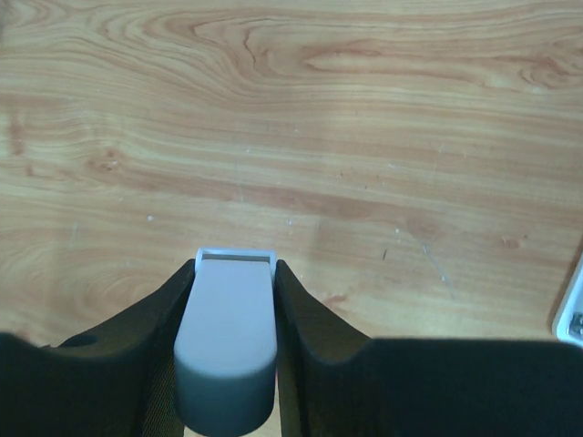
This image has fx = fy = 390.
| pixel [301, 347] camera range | 71 mm. |
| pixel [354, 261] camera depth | 260 mm. |
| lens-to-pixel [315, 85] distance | 256 mm. |
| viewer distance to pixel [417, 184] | 250 mm. |
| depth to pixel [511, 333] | 247 mm. |
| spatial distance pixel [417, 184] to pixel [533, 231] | 69 mm. |
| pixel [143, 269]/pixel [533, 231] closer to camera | Pixel [533, 231]. |
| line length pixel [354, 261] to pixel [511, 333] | 100 mm. |
